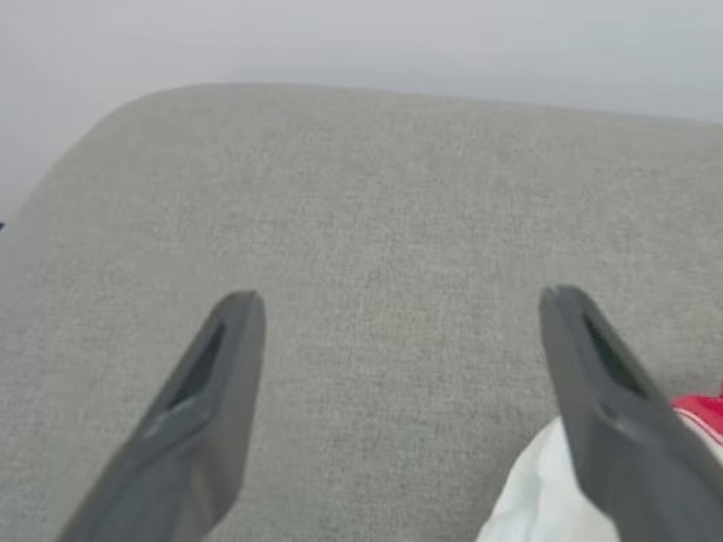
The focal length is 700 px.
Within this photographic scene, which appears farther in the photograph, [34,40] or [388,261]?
[34,40]

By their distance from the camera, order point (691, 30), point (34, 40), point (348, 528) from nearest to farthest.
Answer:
point (348, 528) < point (691, 30) < point (34, 40)

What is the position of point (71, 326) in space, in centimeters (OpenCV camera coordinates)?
(-13.0, 2.4, 32.6)

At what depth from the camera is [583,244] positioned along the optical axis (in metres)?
0.337

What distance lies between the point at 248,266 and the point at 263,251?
1.2 centimetres

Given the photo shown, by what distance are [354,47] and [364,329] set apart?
35.5cm

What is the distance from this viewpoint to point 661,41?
54.1 cm

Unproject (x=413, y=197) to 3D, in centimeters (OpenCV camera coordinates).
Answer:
(2.9, -4.0, 37.2)

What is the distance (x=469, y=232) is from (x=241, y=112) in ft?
0.621

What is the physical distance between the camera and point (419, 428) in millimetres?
273

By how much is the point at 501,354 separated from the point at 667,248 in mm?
108

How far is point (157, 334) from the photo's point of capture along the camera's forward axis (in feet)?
1.038

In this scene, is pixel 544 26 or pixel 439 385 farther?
pixel 544 26

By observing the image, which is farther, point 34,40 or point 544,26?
point 34,40

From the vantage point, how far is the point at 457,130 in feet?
1.362

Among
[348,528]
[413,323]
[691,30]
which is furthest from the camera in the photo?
[691,30]

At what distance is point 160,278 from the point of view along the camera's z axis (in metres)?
0.341

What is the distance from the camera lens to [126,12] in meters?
0.596

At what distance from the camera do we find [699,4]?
0.515 m

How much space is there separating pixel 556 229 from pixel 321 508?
0.584 ft

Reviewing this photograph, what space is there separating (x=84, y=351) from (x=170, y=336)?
3.7 centimetres

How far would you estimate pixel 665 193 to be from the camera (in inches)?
14.25

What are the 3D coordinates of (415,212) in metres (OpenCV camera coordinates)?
(0.029, -0.031, 0.361)
